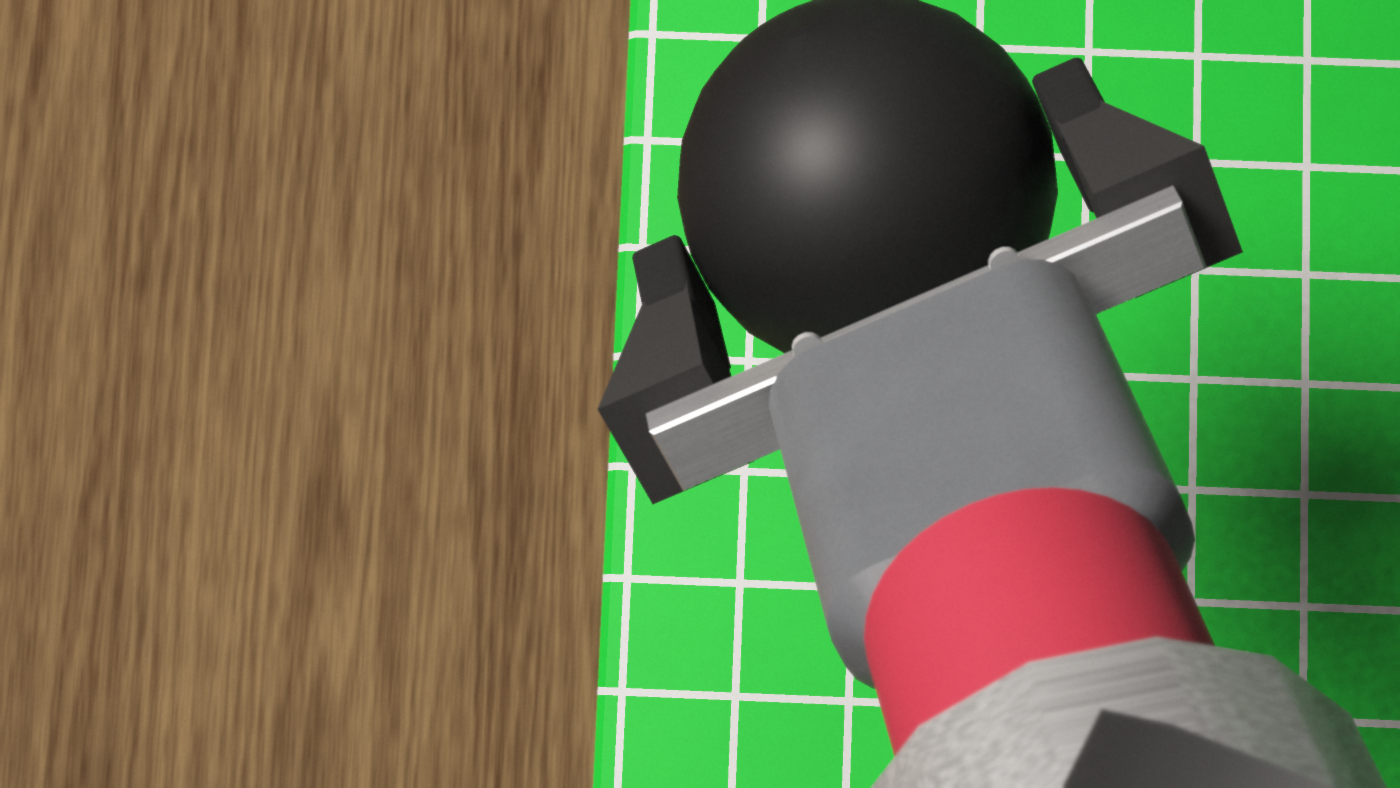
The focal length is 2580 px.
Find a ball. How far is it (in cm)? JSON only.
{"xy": [859, 164], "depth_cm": 42.5}
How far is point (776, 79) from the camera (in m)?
0.434
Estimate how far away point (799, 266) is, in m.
0.432
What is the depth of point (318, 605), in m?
1.396
